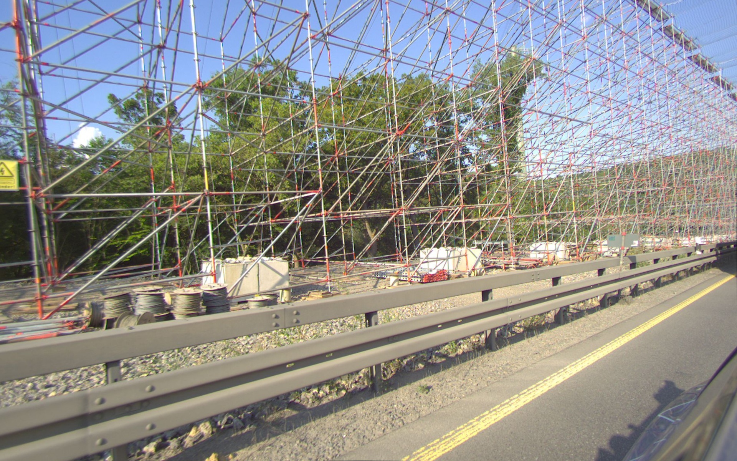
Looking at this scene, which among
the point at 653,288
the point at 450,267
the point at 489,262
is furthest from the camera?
the point at 489,262

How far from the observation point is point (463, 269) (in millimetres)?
13342

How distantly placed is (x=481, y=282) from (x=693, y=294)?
15.1 ft

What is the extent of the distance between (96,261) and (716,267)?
1723 inches

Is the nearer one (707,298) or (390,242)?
(707,298)

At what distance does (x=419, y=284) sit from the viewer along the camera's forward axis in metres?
10.5

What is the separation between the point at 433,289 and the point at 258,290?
14.1 feet

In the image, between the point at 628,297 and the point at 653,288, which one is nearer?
the point at 628,297

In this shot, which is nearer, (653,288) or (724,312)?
(724,312)

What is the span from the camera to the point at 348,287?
10641 mm

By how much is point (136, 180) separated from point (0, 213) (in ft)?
34.0

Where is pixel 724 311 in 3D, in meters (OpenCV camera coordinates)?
(6.32, 1.44, 6.67)

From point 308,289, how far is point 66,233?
96.2 ft

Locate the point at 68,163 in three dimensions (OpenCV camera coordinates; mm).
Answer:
(-22010, -4529, 28400)

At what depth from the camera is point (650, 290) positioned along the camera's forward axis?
29.2 feet

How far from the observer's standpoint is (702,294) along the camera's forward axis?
8.35 metres

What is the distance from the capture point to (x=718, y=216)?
37.8 m

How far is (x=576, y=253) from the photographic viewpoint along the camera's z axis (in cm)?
1825

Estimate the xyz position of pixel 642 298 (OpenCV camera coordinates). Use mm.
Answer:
(5865, 1460, 8018)

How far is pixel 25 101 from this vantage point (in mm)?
5772

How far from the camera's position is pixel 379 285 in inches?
427

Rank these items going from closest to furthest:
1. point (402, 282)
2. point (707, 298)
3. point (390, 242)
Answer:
point (707, 298)
point (402, 282)
point (390, 242)

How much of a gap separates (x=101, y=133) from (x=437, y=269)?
2780 cm
